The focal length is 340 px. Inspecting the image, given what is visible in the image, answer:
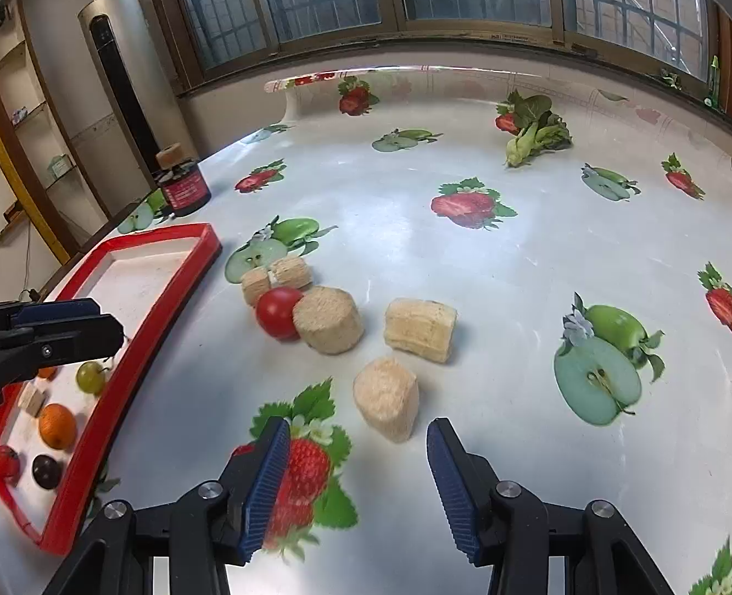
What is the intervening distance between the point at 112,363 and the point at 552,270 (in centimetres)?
34.7

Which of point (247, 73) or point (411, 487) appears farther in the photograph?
point (247, 73)

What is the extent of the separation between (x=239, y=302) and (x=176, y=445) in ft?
0.38

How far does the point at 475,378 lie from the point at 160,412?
0.20 metres

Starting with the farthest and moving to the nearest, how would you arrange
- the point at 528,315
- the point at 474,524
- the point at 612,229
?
the point at 612,229 > the point at 528,315 > the point at 474,524

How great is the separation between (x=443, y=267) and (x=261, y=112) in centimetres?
172.7

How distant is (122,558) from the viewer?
4.1cm

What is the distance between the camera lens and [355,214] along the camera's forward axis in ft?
0.98

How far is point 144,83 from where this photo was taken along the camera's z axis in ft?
4.18

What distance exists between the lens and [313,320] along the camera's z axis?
0.589ft

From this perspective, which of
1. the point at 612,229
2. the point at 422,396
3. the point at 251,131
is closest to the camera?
the point at 422,396

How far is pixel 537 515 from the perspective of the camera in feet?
0.20

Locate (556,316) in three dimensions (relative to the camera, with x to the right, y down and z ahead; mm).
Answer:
(120, 9, 188)

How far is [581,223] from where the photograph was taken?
0.25m

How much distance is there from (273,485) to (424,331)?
0.351 feet

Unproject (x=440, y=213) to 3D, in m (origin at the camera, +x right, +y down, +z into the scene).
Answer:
(0.063, -0.073, 0.281)

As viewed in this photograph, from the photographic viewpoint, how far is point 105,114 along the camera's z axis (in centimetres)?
140.1

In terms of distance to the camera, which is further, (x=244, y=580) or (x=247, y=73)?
(x=247, y=73)

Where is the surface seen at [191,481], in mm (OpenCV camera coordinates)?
(-97, 99, 148)

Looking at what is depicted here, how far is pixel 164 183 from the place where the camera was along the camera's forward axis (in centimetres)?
35.3

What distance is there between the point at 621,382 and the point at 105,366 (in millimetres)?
370

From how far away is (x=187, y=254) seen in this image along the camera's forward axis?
305 millimetres

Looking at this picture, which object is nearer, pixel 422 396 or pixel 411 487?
pixel 411 487
